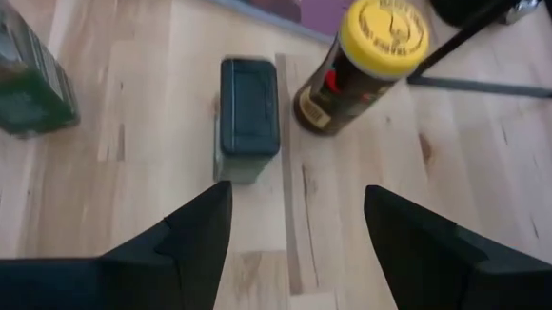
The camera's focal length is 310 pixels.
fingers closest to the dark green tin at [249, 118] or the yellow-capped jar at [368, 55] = the dark green tin
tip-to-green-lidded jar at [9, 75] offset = left: 0.141 m, up: 0.034 m, forward: 0.057 m
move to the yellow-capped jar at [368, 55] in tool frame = right: 0.039 m, up: 0.043 m, forward: 0.068 m
